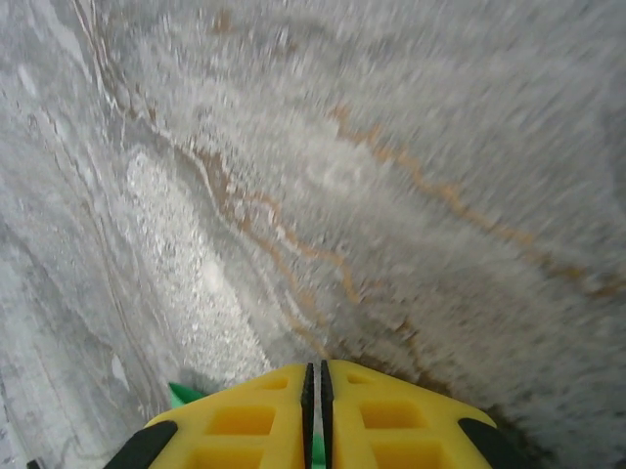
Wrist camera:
please estimate depth for the surface at [76, 447] 12.7 in
Of the surface at [217, 263] and the surface at [370, 115], which has the smaller depth? the surface at [370, 115]
Between the surface at [370, 115] and the surface at [532, 156], what's the distance? 1.2 in
Which is the far one, the surface at [133, 54] or the surface at [532, 156]? the surface at [133, 54]
